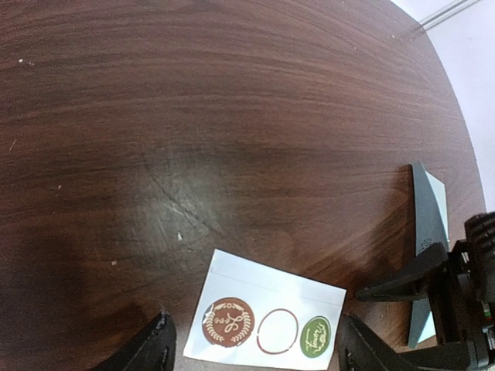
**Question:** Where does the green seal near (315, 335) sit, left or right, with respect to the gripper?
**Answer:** Pretty sure it's right.

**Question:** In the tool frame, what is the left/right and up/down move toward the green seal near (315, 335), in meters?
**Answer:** Shift 0.043 meters right and 0.079 meters down.

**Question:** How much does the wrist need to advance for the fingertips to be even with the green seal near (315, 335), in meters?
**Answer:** 0.049 meters forward.

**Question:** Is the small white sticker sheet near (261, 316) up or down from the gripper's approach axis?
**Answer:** It's down in the gripper's frame.

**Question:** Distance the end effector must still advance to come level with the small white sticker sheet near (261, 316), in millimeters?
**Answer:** 44 millimeters or so.

